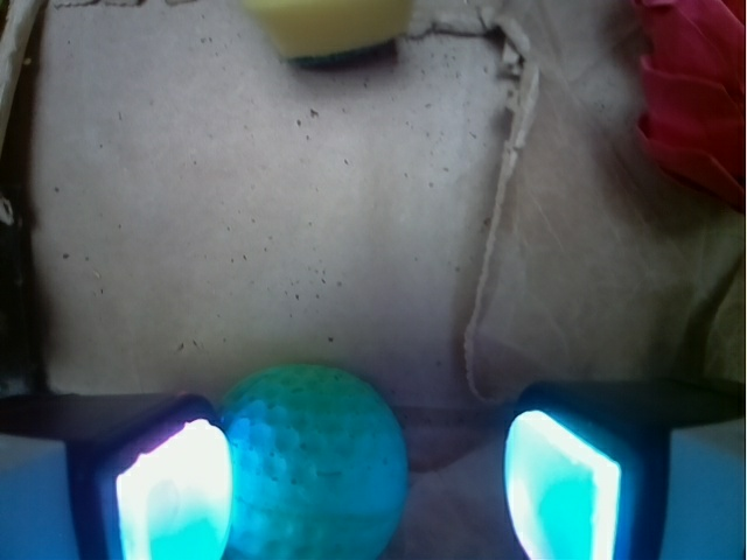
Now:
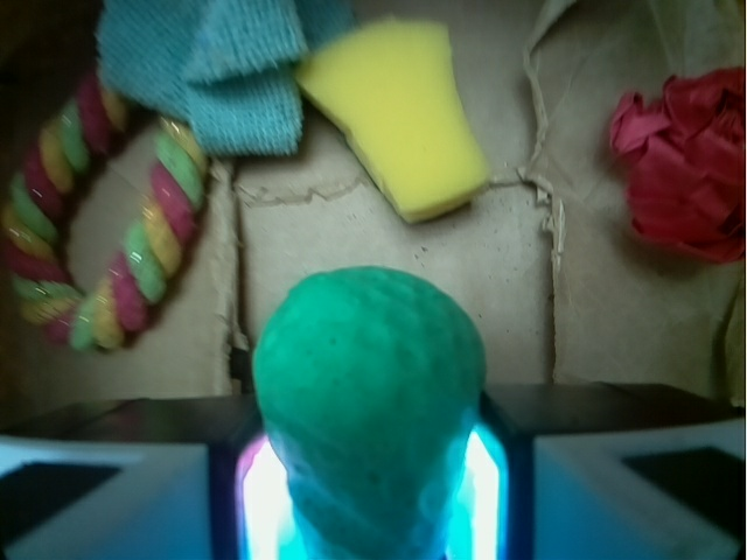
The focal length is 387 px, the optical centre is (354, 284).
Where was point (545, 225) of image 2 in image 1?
[505, 104]
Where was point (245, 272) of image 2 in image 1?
[31, 107]
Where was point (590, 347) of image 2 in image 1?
[526, 302]
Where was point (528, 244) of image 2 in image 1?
[472, 135]
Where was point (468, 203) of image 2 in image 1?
[392, 49]
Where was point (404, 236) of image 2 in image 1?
[286, 86]
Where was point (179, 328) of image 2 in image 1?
out of view
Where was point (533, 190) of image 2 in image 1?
[499, 48]
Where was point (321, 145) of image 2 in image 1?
out of view
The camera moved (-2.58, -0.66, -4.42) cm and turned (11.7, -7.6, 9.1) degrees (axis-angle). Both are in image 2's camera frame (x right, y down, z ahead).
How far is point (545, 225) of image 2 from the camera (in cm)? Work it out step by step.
Match in image 1: (505, 104)
Lens distortion: small
Without the rotation = (505, 104) rotated by (-11.7, 7.6, -9.1) degrees = (529, 161)
Parallax in y = 161 − 225 = -64 px
Pixels from centre = 161 − 284 = -123 px
Depth = (focal length × move down − pixels from centre × move ahead) ÷ parallax = (387 × (-0.66) − (-123) × (-4.42)) ÷ (-64) = (-255.42 − 543.66) ÷ (-64) = -799.08 ÷ (-64) = 12.5 cm
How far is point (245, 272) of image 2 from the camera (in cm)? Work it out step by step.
Match in image 1: (31, 107)
Lens distortion: too large to triangulate
Estimated depth ≈ 13.6 cm
